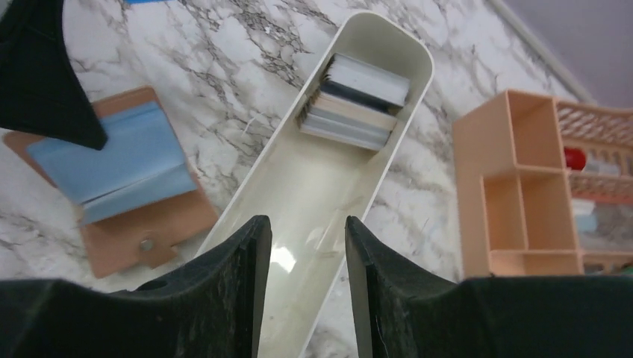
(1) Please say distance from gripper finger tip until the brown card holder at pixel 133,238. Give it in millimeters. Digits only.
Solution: 190
